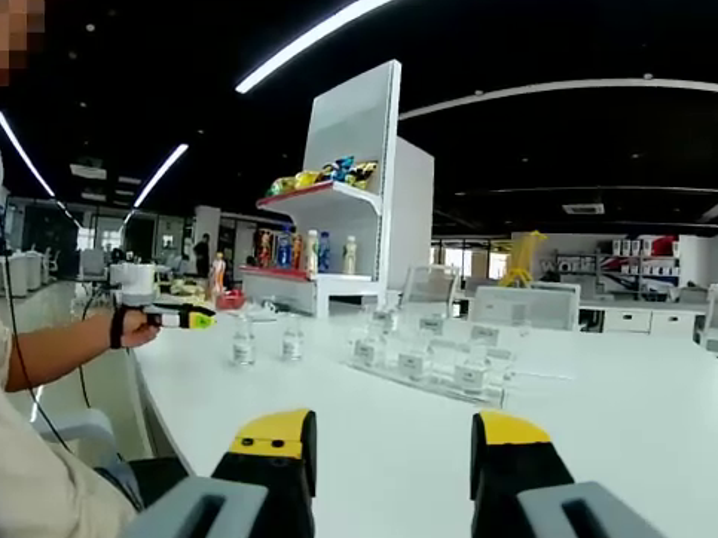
Depth of pixel 385,355 from the viewer (cm)?
~57.0 centimeters
From where this photo was taken, how far away is pixel 299,219 (cm)?
~175.6 centimeters
I need to know: is pixel 628,397 over 73 centimeters from the camera? (Y/N)
N
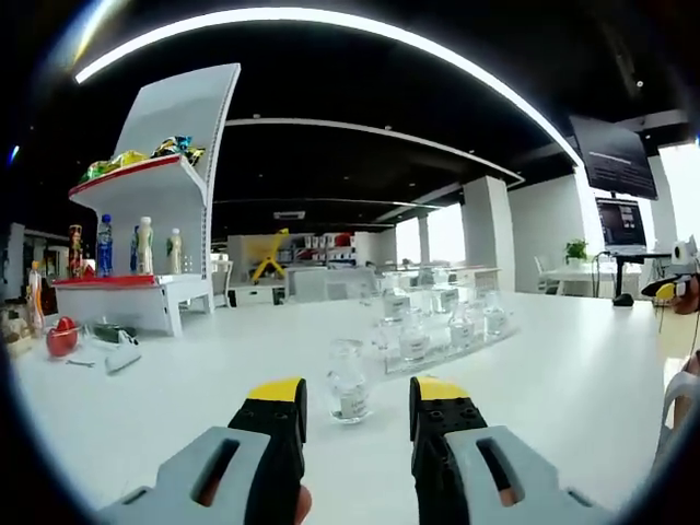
Depth of pixel 231,315 from the viewer (cm)?
~79.2 centimeters
From where this photo was taken, how far away is pixel 259,299 (cm)?
~219.8 centimeters
I need to know: is pixel 526,252 over 190 centimeters from the camera? (Y/N)
Y
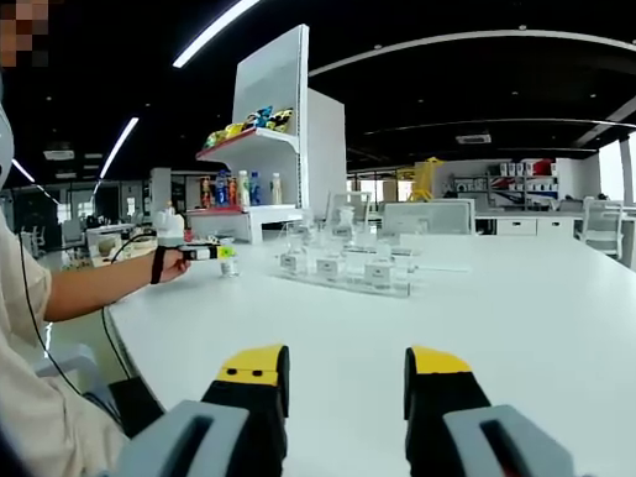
Depth of pixel 497,352 from the viewer (cm)?
~21.4 centimeters
From where this photo was taken, how far away is pixel 152,257 (cm)?
~49.1 centimeters
I need to know: is pixel 395,388 over 45 centimeters from the camera? (Y/N)
N
